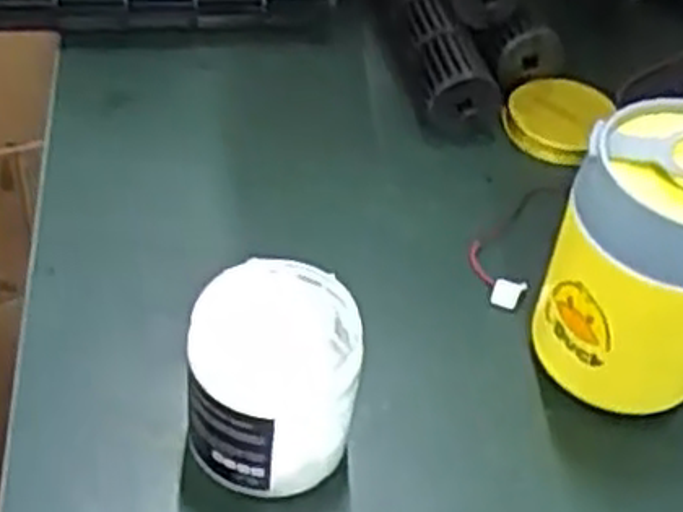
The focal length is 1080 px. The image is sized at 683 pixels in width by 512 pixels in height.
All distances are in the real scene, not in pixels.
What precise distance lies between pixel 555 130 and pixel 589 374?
8.11 inches

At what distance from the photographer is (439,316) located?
0.58m

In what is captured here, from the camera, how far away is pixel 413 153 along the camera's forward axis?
2.195 feet

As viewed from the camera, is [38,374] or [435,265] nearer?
[38,374]

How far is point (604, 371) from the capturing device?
519 millimetres

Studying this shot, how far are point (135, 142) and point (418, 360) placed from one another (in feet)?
0.74

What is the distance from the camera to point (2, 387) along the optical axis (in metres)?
1.12

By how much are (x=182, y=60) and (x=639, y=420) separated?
1.210 ft

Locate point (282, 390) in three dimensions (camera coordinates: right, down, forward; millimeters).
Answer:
(-26, 59, 466)

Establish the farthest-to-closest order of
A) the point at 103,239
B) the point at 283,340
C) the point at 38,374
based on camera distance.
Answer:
the point at 103,239, the point at 38,374, the point at 283,340

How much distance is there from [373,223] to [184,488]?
0.20m

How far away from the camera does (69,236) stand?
0.58m

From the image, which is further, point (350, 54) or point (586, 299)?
point (350, 54)

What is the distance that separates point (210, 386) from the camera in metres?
0.45

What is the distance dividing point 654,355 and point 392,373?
12.8 cm

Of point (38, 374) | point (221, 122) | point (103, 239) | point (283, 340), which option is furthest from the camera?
point (221, 122)

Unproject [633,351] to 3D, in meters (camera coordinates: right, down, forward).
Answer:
(0.135, 0.045, 0.507)

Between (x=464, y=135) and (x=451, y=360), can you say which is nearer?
(x=451, y=360)

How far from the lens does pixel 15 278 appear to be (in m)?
1.05

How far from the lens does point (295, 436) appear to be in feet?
1.53

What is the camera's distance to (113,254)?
1.926ft

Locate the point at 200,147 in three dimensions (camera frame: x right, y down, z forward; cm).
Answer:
(-8.7, -6.7, 66.6)

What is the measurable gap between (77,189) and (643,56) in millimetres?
414
